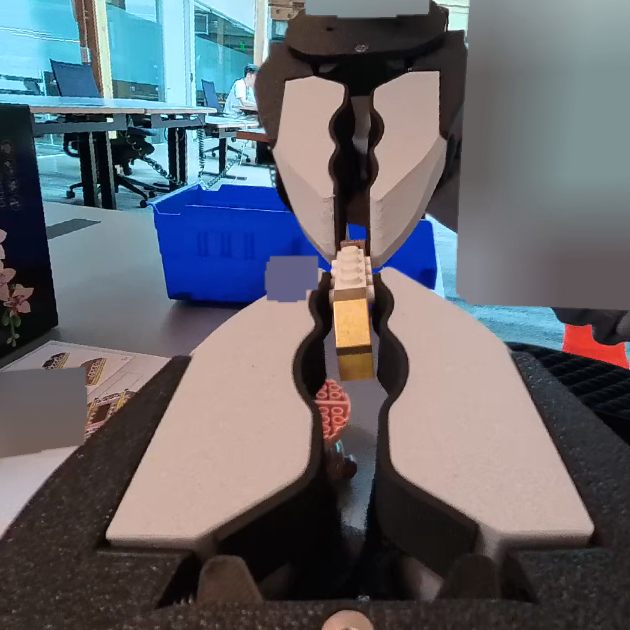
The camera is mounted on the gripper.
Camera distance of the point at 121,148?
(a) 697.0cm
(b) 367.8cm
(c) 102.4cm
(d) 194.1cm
(b) 367.8cm
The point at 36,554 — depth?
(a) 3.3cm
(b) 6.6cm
(b) 6.6cm
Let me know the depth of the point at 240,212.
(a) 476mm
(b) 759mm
(a) 476mm
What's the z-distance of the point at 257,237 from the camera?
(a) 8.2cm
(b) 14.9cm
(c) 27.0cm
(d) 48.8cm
(d) 48.8cm
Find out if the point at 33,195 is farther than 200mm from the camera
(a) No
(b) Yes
(b) Yes
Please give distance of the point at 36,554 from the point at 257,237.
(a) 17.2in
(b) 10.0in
(a) 17.2in
